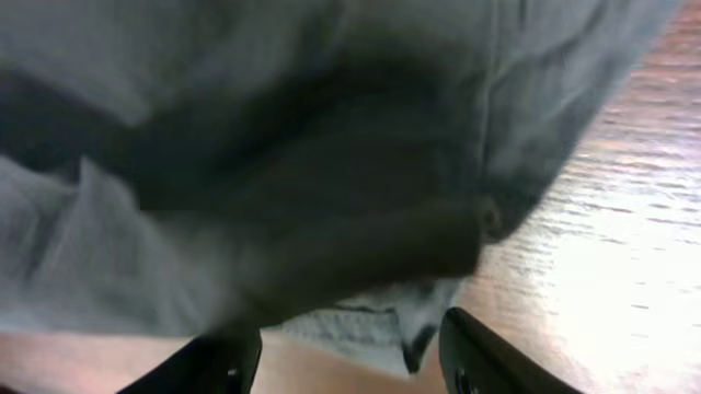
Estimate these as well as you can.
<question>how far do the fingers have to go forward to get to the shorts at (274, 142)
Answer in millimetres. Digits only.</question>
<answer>27</answer>
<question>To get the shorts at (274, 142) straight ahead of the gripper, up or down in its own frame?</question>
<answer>up</answer>
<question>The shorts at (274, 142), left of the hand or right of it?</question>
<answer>left</answer>
